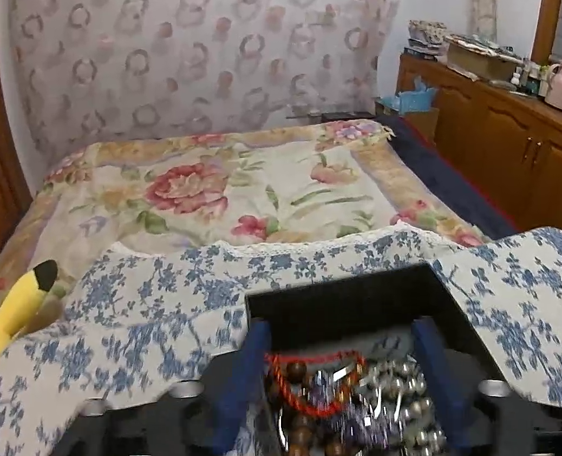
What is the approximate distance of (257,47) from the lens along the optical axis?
1690mm

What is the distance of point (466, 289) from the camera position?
10.42 inches

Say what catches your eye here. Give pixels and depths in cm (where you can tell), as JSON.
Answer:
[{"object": "flowered quilt", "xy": [234, 198], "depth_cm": 91.3}, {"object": "red cord bracelet", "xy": [312, 374]}, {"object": "cluttered wooden cabinet", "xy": [531, 127], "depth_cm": 107.4}, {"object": "black open box", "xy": [342, 301], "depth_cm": 21.3}]

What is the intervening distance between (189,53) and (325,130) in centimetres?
96.9

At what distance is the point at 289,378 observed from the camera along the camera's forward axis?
19.4cm

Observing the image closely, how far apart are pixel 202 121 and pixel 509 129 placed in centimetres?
164.1

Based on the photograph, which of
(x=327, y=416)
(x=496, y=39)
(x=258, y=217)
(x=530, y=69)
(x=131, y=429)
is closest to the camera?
(x=131, y=429)

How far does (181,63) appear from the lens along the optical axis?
5.358 ft

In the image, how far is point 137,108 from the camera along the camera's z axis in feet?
5.605

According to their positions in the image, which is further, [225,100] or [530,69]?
[225,100]

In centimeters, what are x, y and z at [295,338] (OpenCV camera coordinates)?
(0.9, 7.6, 22.1)

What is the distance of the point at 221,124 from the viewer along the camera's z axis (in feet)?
6.285

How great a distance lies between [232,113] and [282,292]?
1860 millimetres

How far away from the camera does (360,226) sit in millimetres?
795

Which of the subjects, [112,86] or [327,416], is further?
[112,86]

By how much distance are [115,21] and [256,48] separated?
83.3cm

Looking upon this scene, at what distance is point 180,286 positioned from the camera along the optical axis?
553 mm

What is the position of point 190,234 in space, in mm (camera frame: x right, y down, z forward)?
(-220, 14, 784)
